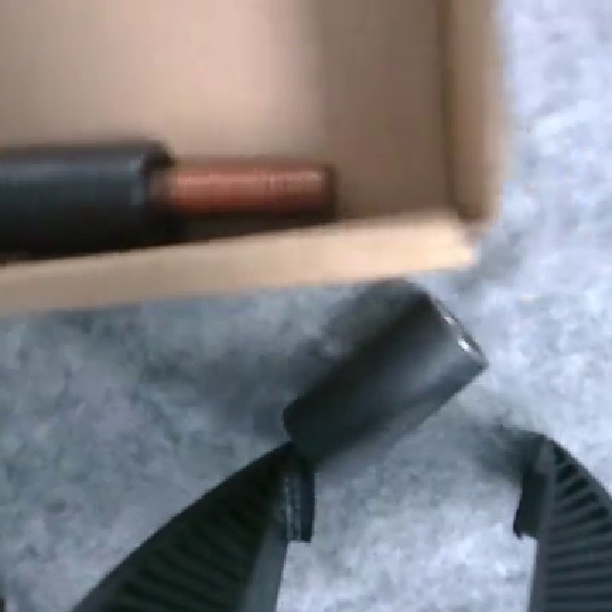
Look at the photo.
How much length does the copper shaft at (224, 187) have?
3.0 cm

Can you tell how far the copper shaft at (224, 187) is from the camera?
10.5 cm

